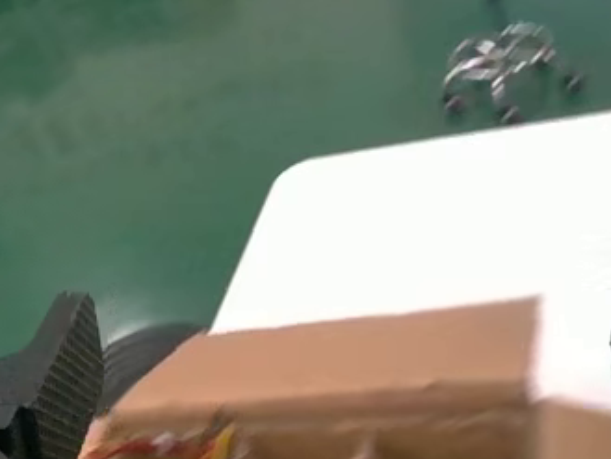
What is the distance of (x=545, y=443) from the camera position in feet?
1.19

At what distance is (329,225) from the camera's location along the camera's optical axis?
41.97 inches

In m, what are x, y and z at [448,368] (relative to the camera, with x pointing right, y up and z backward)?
(0.076, -0.074, -0.427)

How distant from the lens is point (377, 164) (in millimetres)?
1164

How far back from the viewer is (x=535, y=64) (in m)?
2.50

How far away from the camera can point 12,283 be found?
8.343ft

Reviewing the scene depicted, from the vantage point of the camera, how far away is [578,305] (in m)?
0.82

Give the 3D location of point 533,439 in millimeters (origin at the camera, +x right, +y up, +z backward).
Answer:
(107, -99, -376)

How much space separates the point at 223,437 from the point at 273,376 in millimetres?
48

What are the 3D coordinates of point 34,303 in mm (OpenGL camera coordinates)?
(-817, -225, -2419)

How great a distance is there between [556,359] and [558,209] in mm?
246

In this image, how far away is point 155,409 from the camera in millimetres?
480

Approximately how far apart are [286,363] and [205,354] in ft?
0.24

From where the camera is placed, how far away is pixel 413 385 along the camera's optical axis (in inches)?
16.51

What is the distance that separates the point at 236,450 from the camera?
44.8cm

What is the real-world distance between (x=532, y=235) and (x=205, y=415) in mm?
570
